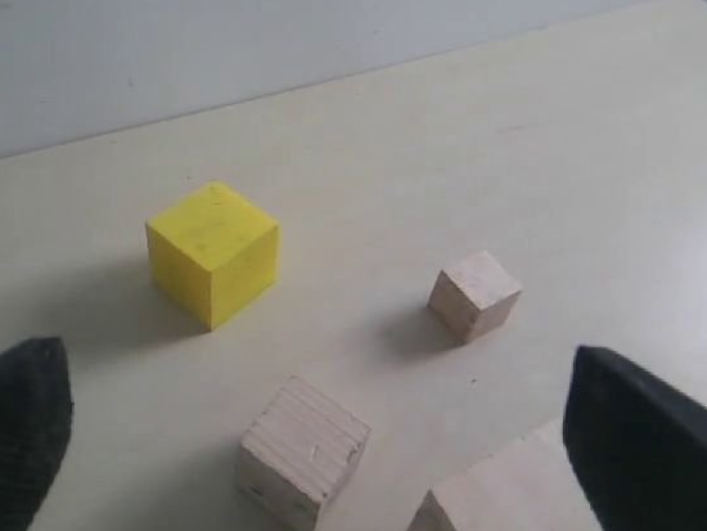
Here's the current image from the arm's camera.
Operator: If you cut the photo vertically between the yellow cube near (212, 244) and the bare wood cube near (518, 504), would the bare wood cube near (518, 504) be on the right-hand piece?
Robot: Yes.
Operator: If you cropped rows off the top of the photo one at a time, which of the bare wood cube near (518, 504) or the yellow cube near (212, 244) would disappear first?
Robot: The yellow cube.
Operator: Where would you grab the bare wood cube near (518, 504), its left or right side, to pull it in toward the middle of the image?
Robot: Left.
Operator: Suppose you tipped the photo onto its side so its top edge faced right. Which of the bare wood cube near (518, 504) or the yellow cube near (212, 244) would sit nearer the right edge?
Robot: The yellow cube.
